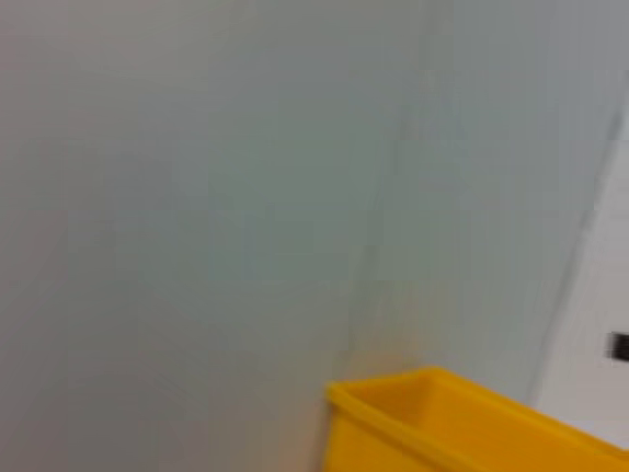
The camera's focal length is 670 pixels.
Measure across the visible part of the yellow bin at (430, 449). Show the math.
Actual span ≈ 20.0 cm
Edge pixels: (329, 446), (614, 446)
Span in pixels = 614 − 329 = 285 px
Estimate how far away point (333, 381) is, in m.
0.48
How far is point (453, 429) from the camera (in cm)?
54.8
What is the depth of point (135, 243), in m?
0.32
